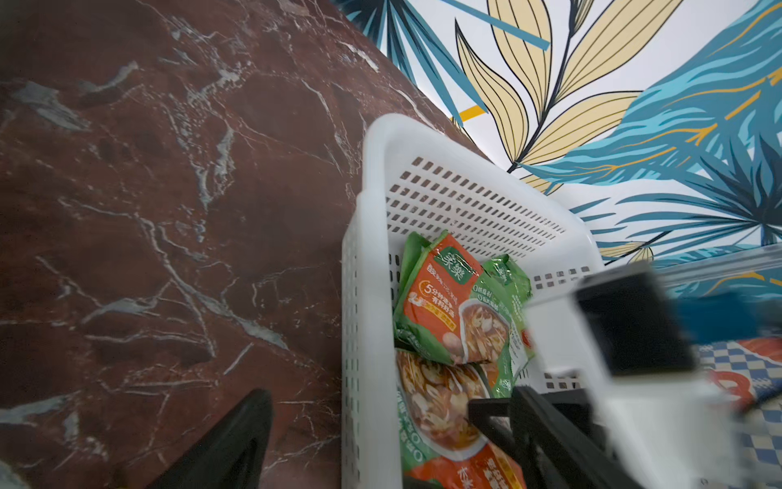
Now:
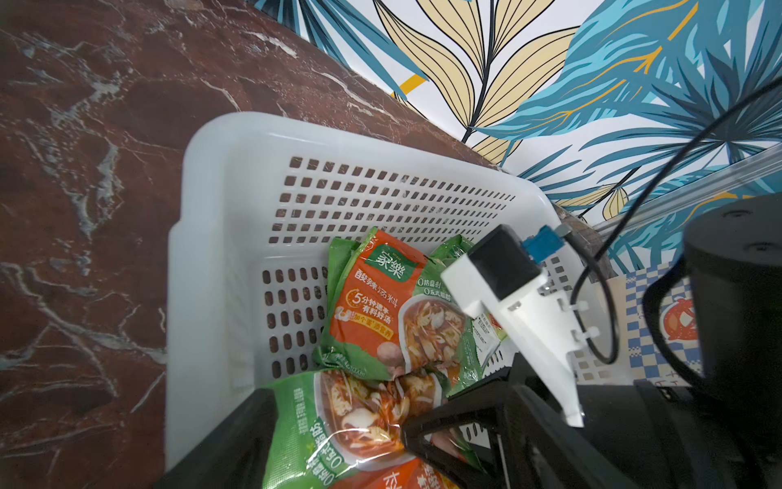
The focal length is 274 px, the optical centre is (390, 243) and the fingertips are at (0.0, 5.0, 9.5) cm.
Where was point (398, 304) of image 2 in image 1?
[457, 302]
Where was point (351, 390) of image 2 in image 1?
[413, 375]
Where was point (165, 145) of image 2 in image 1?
[269, 135]
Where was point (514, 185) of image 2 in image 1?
[568, 220]
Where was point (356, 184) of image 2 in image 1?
[450, 189]
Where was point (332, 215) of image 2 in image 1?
[419, 211]
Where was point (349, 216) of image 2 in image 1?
[431, 216]
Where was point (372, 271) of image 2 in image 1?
[439, 268]
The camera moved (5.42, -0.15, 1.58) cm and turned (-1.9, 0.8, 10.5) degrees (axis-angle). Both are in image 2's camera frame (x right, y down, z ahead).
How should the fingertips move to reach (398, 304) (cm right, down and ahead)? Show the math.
Same point in image 1: (457, 302)
Lens distortion: small
Without the rotation = (457, 302) rotated by (1.9, -0.8, -10.5) degrees = (461, 280)
Shift in x = 461 - 398 = 63 px
Pixels from centre = 461 - 390 = 71 px
Depth = (focal length * move right - pixels from centre * move ahead) / shift = (274 * 5.42 - 71 * 1.58) / 63 = (1485.08 - 112.18) / 63 = 1372.9 / 63 = 21.8 cm
Right of the camera ~ 0.6 cm
Down from the camera ~ 4.5 cm
From the fingertips = (right, down, depth) - fingertips = (0.6, 4.5, 21.8) - (0.0, 5.0, 9.5) = (0.6, -0.5, 12.3) cm
Between the fingers? no
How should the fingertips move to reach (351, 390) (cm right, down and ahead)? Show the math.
Same point in image 1: (413, 375)
Lens distortion: small
Without the rotation = (413, 375) rotated by (1.9, -0.8, -10.5) degrees = (431, 358)
Shift in x = 431 - 351 = 80 px
Pixels from centre = 431 - 390 = 41 px
Depth = (focal length * move right - pixels from centre * move ahead) / shift = (274 * 5.42 - 41 * 1.58) / 80 = (1485.08 - 64.78) / 80 = 1420.3 / 80 = 17.8 cm
Right of the camera ~ -2.5 cm
Down from the camera ~ 8.9 cm
From the fingertips = (right, down, depth) - fingertips = (-2.5, 8.9, 17.8) - (0.0, 5.0, 9.5) = (-2.5, 3.9, 8.3) cm
Between the fingers? no
